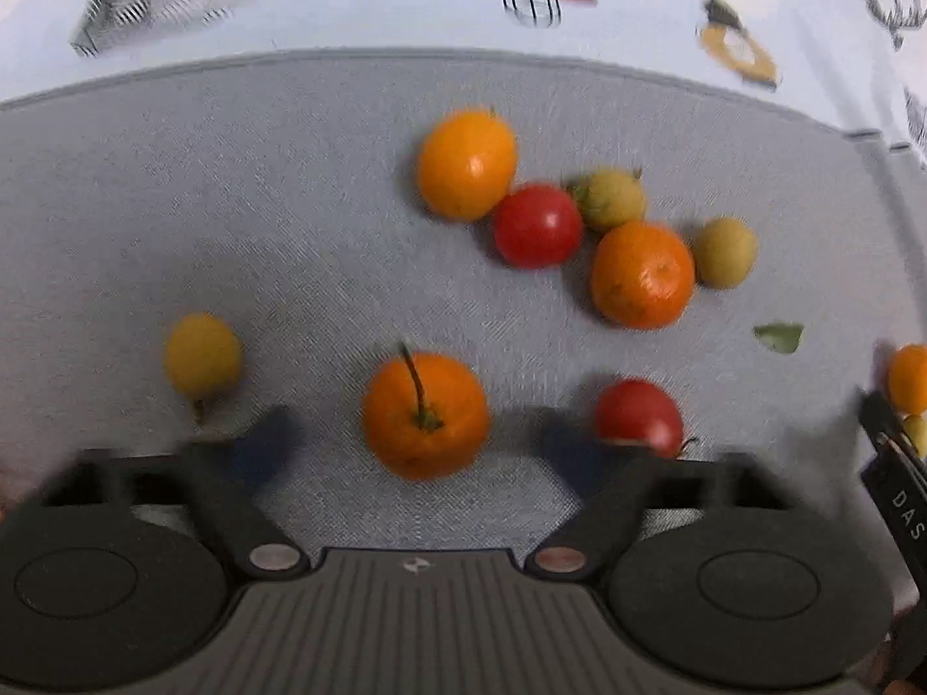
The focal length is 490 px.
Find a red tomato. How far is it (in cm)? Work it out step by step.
Pixel: (536, 219)
Edge pixels: (493, 226), (583, 226)
Size in the image = 583 − 493 = 90 px
Physical size ≈ 3.2 cm
Distance from the camera = focal length × physical size ÷ size in the image = 490 × 3.2 ÷ 90 = 17.4 cm
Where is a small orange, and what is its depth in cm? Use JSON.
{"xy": [641, 281], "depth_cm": 14.9}
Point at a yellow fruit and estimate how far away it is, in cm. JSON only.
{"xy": [725, 246], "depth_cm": 16.3}
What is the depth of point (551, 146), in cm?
19.3
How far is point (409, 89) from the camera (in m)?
0.200
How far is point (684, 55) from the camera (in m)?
0.218
